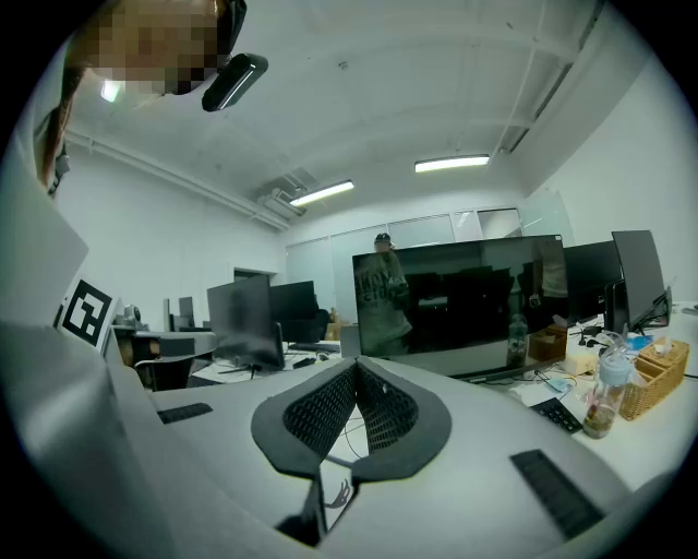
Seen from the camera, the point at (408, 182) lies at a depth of 9.7 ft.
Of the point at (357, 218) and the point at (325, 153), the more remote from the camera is the point at (357, 218).
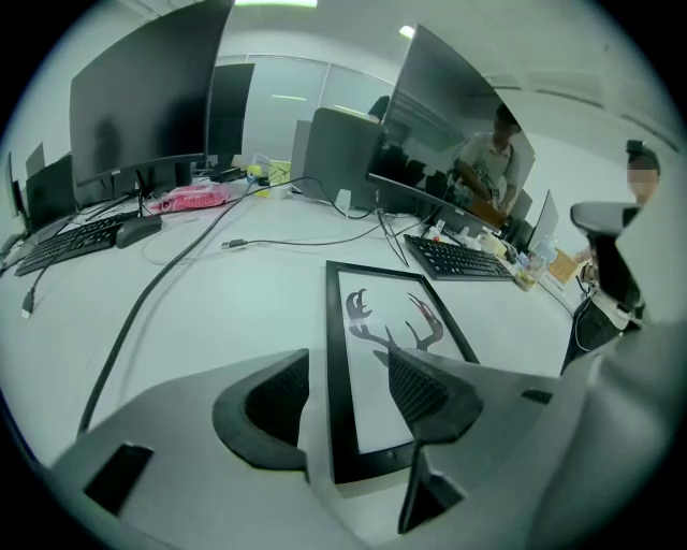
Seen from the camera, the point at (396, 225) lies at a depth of 1.4 ft.
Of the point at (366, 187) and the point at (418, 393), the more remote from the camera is the point at (366, 187).
